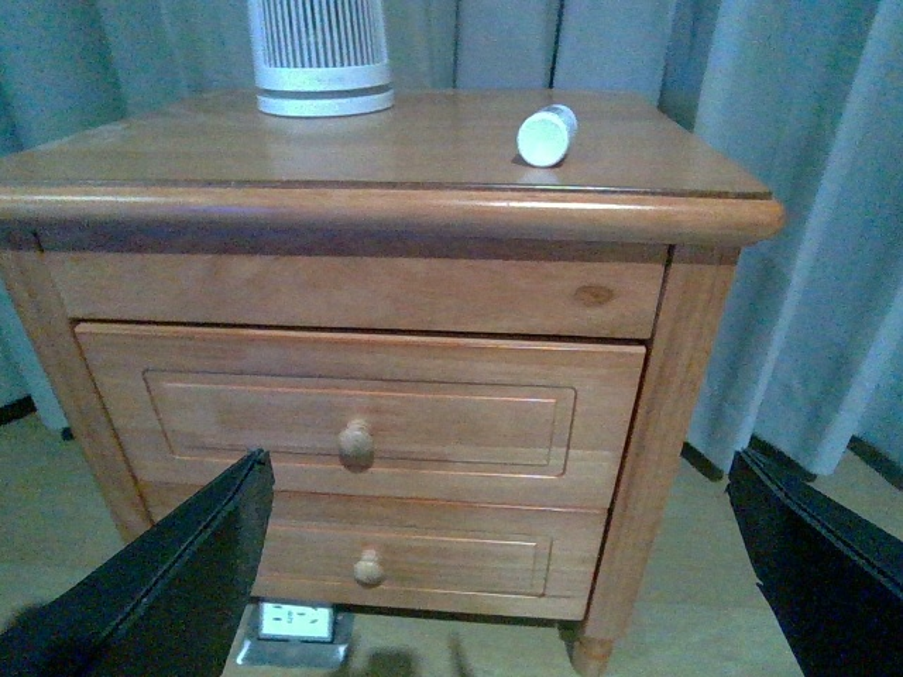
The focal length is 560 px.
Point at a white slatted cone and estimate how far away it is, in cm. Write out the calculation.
Position in the image: (318, 55)
Edge pixels: (252, 61), (386, 52)
Span in the image = sqrt((386 - 252)**2 + (61 - 52)**2) = 134 px
Real span ~ 11.9 cm
Distance from the camera = focal length * real span / span in the image = 560 * 11.9 / 134 = 49.7 cm
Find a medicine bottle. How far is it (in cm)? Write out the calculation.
Position in the image: (545, 136)
Edge pixels: (521, 125), (570, 144)
Span in the image = sqrt((570 - 521)**2 + (144 - 125)**2) = 53 px
Real span ~ 3.0 cm
Distance from the camera = focal length * real span / span in the image = 560 * 3.0 / 53 = 31.7 cm
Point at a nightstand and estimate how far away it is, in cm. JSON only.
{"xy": [422, 213], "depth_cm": 30.2}
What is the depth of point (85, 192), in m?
0.31
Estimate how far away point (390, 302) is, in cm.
34.6
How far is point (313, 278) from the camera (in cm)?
34.0
